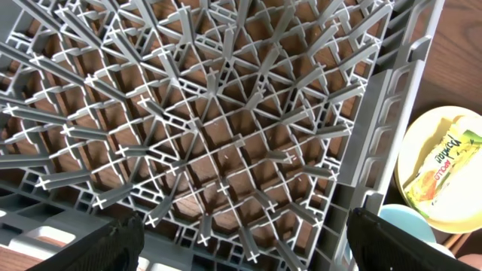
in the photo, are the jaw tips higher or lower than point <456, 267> Higher.
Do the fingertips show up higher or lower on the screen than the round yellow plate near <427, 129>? Lower.
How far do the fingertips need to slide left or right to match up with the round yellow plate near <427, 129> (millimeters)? Right: 287mm.
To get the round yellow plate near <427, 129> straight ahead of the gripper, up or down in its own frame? Down.
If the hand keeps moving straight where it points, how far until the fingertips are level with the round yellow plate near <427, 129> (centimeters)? Roughly 27.2cm.
